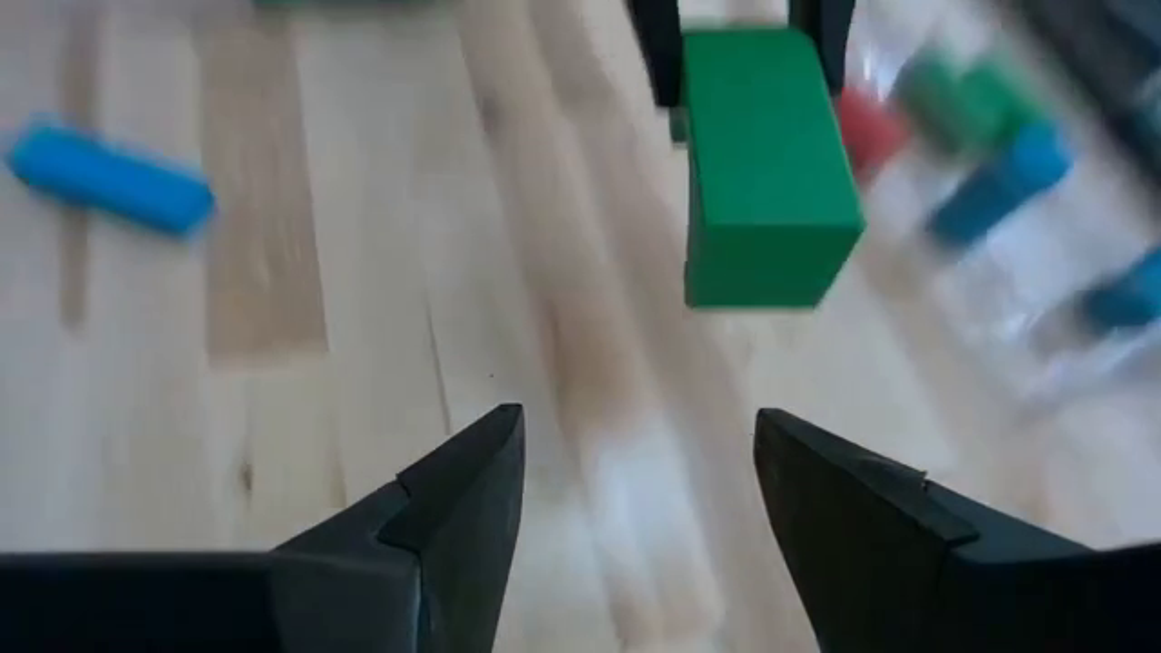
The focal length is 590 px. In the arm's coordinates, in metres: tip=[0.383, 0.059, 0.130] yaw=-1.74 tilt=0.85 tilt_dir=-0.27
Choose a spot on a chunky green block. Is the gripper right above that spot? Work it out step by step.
Chunky green block: at (775, 216)
Where the gripper would land: (580, 537)
Offset right in the image: about 0.021 m
Offset up in the image: about 0.034 m
Image right, in the arm's axes = (cos(yaw), sin(yaw)) = (cos(-1.74), sin(-1.74)) = (-0.168, -0.986)
Image up, in the arm's axes = (-sin(yaw), cos(yaw)) = (0.986, -0.168)
Move = offset right * image right + offset up * image up = 0.021 * (-0.168, -0.986) + 0.034 * (0.986, -0.168) = (0.030, -0.026) m
Target = tip + move = (0.383, 0.059) + (0.030, -0.026) = (0.413, 0.033) m
Length of the move = sqrt(0.030^2 + (-0.026)^2) = 0.040 m
Lined up (within 0.02 m)? 0.040 >= 0.02, so no
